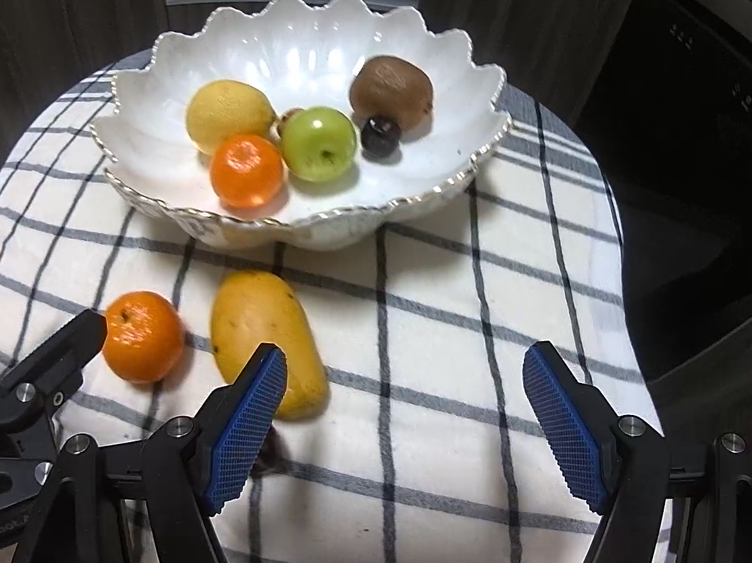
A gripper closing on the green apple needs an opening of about 4.7 cm.
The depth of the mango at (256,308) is 16.1 cm.
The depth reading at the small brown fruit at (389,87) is 25.2 cm.
